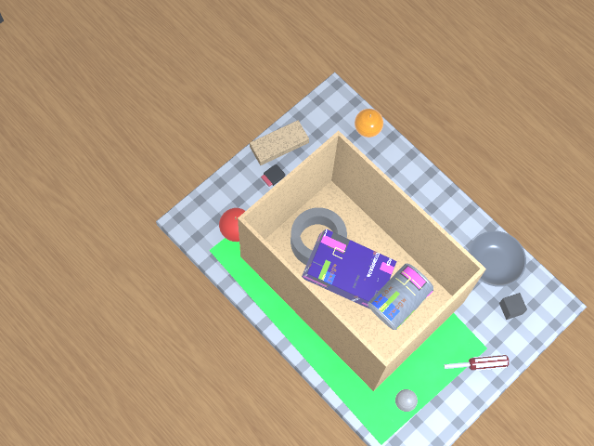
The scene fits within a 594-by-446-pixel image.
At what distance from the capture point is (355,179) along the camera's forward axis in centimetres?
196.3

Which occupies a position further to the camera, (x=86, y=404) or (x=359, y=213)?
(x=86, y=404)

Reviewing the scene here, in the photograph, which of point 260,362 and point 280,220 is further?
point 260,362

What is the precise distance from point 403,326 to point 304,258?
23.8 cm

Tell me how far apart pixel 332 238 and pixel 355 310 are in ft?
0.556

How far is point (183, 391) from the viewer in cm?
257.3

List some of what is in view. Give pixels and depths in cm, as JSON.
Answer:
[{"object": "ball", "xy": [406, 400], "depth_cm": 187.7}, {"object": "can", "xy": [401, 296], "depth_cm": 183.2}]

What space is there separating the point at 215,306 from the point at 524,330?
95.6cm

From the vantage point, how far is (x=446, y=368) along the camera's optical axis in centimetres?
193.0

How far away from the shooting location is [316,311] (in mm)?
1832

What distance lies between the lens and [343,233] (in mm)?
1984

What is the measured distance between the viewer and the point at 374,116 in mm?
2077

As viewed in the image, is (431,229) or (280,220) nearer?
(431,229)

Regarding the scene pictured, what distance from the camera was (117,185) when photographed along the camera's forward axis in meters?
2.773

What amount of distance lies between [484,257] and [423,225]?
236 mm

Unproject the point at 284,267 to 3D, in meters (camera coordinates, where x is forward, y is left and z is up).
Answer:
(1.790, 0.023, -0.080)

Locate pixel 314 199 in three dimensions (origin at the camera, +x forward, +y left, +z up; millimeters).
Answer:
(2060, -36, 49)

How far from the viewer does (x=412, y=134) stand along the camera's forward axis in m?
2.856
